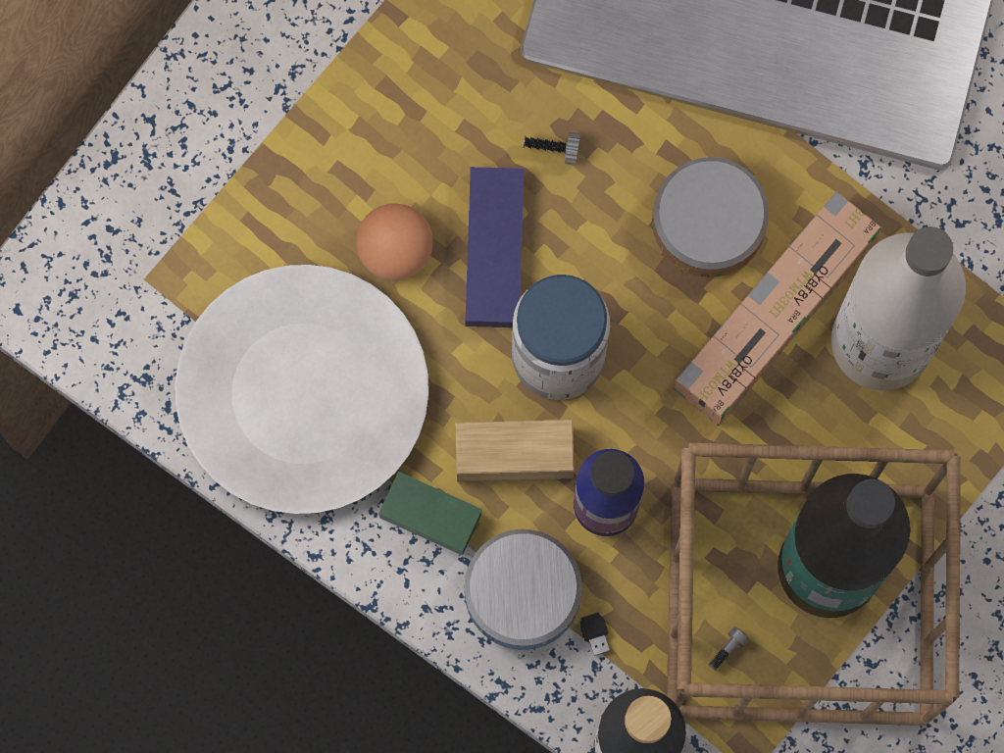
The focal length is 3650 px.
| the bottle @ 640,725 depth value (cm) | 242 |
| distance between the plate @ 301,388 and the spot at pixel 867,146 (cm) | 46 |
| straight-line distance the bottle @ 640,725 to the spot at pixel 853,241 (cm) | 45 |
